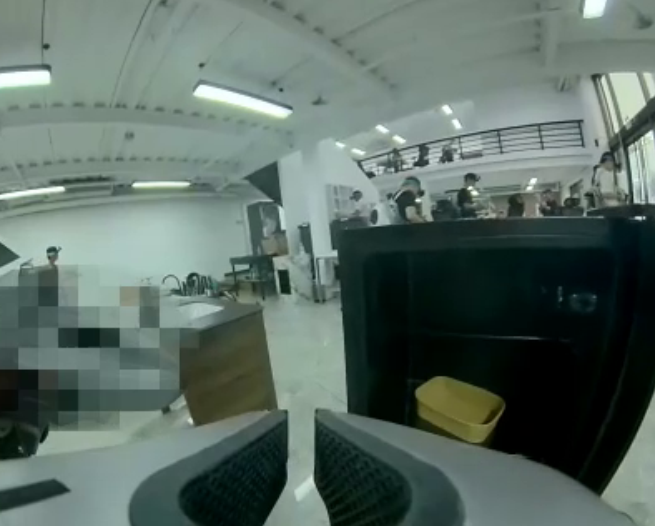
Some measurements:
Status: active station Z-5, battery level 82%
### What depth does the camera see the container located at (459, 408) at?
The container located at (459, 408) sits about 0.44 m away.

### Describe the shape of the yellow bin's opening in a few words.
Rectangular with rounded corners

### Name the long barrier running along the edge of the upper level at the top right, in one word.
Railing

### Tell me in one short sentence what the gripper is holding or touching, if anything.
The gripper isn't holding or touching anything.

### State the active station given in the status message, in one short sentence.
The active station is Z-5.

